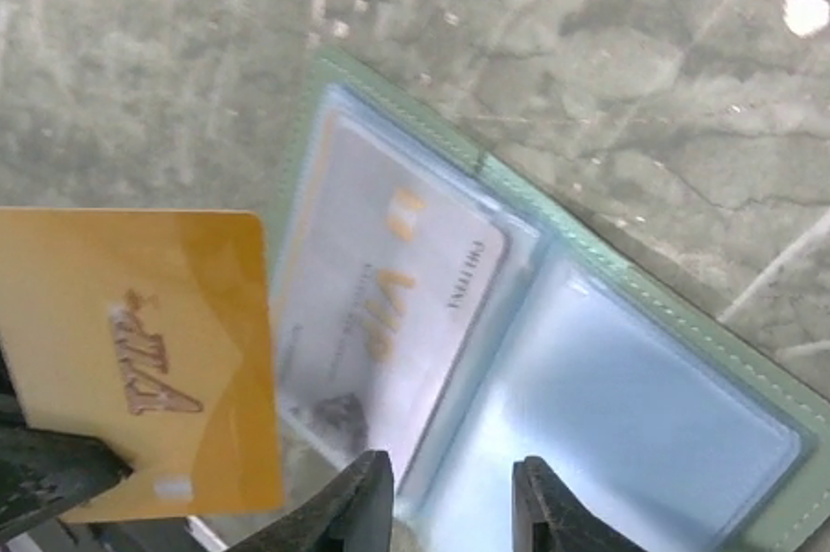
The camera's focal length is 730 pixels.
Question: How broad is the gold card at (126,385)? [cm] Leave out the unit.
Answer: 5.5

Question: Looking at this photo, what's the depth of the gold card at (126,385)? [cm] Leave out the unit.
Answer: 15.9

